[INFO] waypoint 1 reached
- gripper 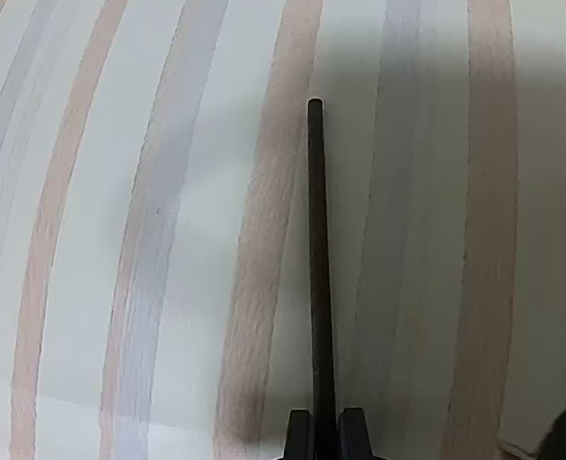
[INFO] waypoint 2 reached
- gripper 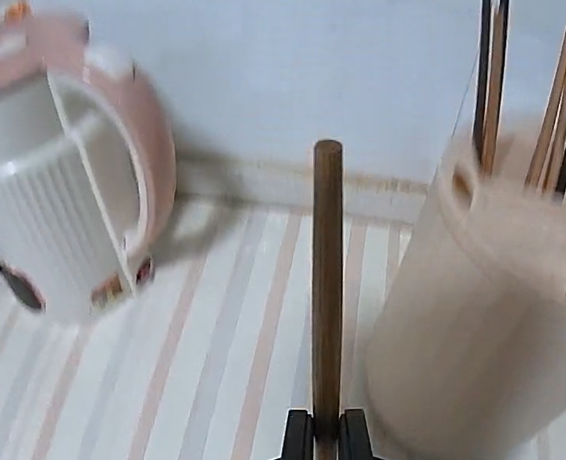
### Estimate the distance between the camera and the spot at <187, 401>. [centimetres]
35.5

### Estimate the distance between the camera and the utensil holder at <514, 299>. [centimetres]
19.8

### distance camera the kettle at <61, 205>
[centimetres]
32.6

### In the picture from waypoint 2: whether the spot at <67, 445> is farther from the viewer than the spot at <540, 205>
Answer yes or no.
yes

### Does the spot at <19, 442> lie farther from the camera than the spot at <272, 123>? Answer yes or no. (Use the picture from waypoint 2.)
no

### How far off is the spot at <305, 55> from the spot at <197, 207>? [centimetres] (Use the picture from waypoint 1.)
6.9

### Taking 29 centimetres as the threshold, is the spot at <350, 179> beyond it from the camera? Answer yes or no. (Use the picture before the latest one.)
no

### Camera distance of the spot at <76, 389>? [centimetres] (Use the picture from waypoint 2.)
35.9

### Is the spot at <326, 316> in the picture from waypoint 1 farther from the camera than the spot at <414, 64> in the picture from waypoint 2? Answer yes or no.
no

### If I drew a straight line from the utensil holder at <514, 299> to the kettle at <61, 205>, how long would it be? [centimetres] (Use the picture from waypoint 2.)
30.1

